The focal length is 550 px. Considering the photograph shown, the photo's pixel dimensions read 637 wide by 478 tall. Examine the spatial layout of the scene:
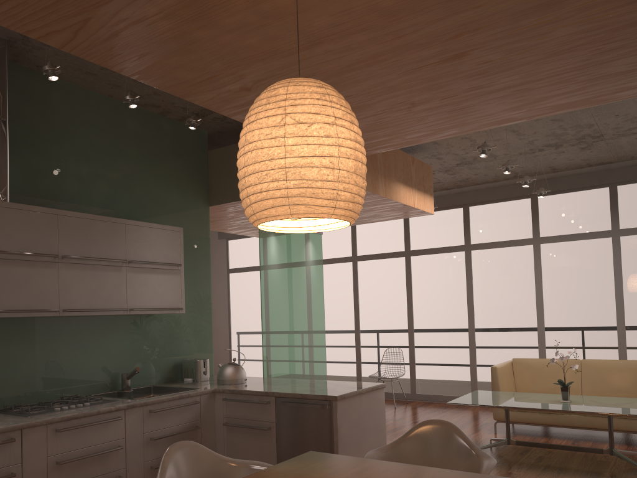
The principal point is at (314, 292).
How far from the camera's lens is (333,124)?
1.59 metres

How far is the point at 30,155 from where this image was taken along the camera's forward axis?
13.4 feet

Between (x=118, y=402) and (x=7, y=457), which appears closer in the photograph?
(x=7, y=457)

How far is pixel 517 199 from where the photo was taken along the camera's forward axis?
817 centimetres

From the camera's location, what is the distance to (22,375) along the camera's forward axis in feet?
13.0

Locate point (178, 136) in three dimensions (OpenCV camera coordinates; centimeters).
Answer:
(-131, -151, 532)

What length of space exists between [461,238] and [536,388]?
2790 millimetres

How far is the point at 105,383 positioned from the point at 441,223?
602cm

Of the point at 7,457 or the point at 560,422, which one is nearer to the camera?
the point at 7,457

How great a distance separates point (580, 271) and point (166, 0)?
699 cm

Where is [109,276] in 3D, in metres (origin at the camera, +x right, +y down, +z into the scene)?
(-1.55, -0.12, 4.16)

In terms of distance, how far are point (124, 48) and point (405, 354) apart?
287 inches

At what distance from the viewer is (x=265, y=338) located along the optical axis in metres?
6.30

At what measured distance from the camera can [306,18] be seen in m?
2.44

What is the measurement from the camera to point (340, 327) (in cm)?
987

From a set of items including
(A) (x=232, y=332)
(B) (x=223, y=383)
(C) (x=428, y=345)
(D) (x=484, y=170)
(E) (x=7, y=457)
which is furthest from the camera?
(A) (x=232, y=332)

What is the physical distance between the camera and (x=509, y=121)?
3867 mm

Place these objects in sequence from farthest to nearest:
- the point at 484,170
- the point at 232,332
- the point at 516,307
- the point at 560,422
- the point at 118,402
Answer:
the point at 232,332
the point at 516,307
the point at 484,170
the point at 560,422
the point at 118,402

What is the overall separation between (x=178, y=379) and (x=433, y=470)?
3.37 m

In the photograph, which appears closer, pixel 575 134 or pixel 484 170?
pixel 575 134

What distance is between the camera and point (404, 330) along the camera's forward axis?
9.18 metres

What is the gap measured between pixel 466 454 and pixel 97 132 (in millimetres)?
3792

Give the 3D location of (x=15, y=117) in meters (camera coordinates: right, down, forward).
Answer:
(-2.18, -1.28, 4.02)
